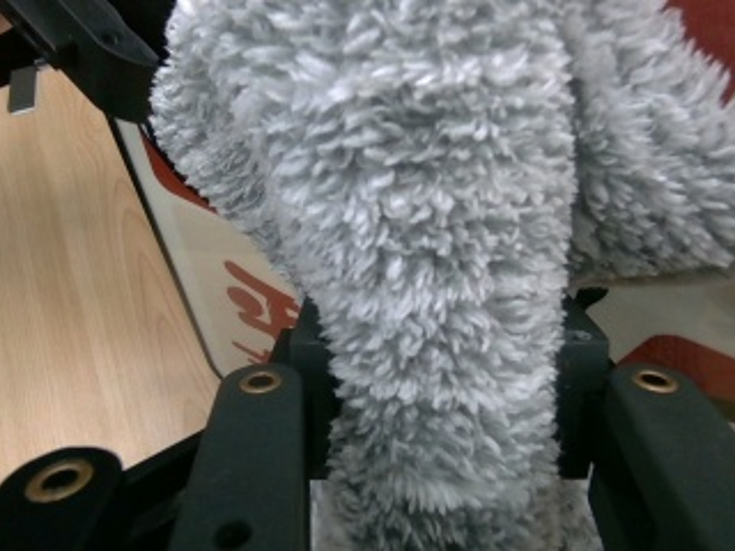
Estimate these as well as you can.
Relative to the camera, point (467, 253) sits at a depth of 66 mm.
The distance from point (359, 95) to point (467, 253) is 25 mm.
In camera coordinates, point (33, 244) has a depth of 355 mm.
